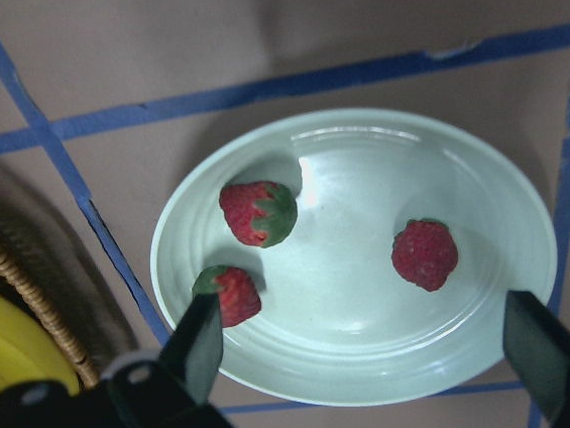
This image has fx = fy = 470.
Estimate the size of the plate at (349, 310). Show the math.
Real span ≈ 19.2 cm
Opposite edges: (150, 257), (556, 257)
Apparent span = 556 - 150 = 406 px
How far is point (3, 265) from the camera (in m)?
0.21
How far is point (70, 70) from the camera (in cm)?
19.6
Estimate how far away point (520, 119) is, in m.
0.20
